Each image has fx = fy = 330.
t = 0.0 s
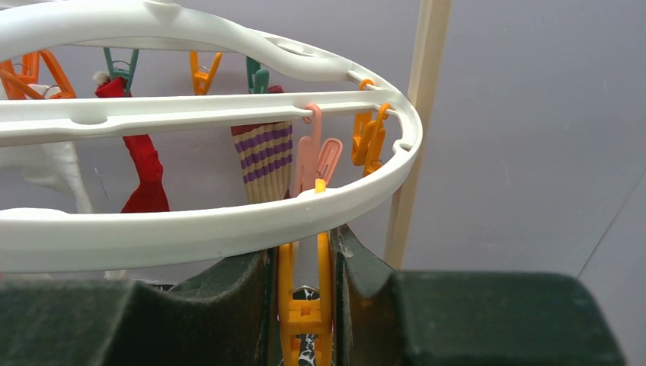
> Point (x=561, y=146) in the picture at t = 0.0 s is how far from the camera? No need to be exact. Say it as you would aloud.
forty-five centimetres
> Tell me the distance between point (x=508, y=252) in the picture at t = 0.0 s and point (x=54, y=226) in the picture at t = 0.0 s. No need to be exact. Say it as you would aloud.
sixty-one centimetres
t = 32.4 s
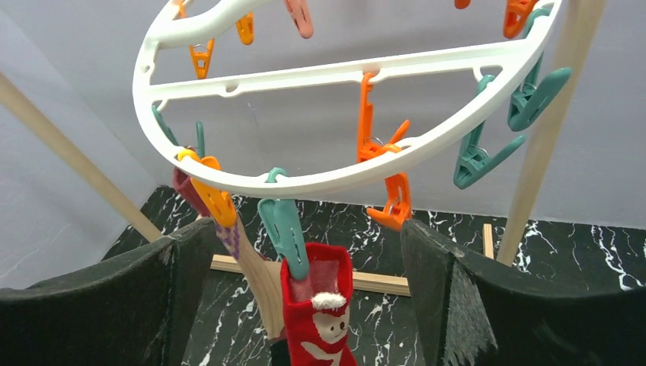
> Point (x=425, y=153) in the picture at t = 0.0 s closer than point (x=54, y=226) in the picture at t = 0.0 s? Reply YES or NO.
NO
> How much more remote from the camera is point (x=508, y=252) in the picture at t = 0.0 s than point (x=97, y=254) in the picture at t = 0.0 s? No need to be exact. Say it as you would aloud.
forty-six centimetres
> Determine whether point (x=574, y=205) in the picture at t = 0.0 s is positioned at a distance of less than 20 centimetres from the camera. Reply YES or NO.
NO
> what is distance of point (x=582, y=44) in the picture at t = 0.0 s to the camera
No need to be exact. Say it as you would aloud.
thirty-eight centimetres
